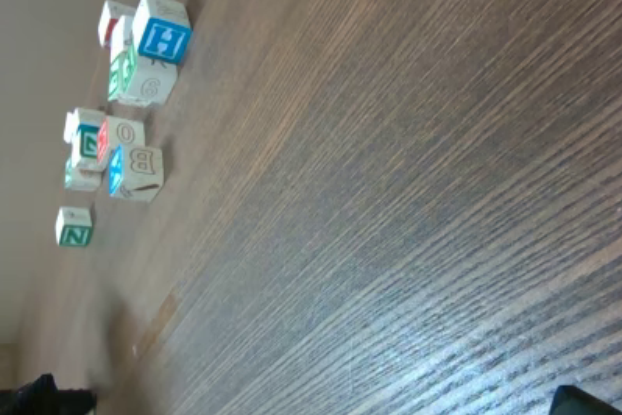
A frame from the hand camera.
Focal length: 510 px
Q: Suppose the image is mirrored so that its top and bottom trade places. Is the blue-faced cube at (161, 24) then on the left or right side?
A: left
Q: Which side, left or right, should the arm veer to deliberately nudge the horse cube at (133, 172)?
A: left
